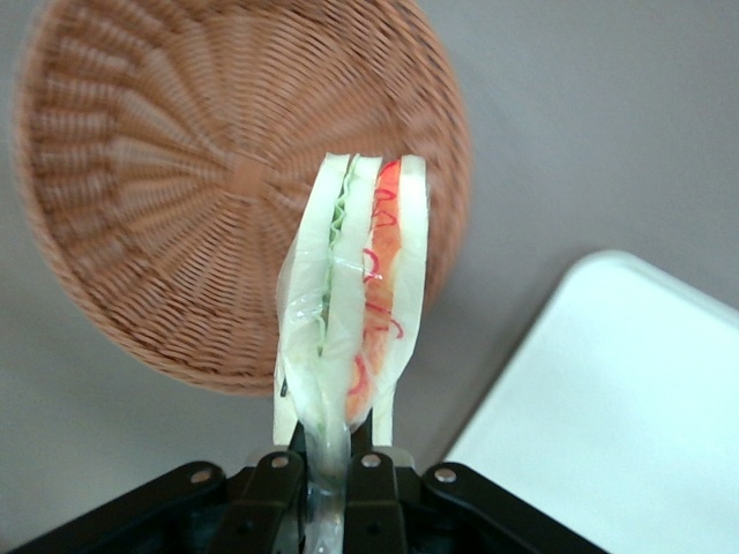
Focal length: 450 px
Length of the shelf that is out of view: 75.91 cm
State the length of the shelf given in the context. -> 75.91 cm
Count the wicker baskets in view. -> There is one wicker basket.
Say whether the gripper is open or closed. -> The gripper is closed around the item it is holding.
How much is the distance from the basket near <173, 173> to the sandwich near <353, 307> (cm)? Answer in JSON. -> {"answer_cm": 23}
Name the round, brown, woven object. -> It is a wicker basket.
